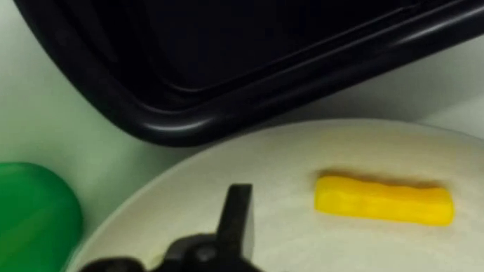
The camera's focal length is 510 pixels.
Set the gripper width for the yellow stick at (385, 202): how wide is it? Answer: approx. 1.4 centimetres
Actual length of the yellow stick at (385, 202), please. Answer: approx. 5.3 centimetres
the depth at the green cup at (31, 233)? Answer: approx. 17.9 centimetres
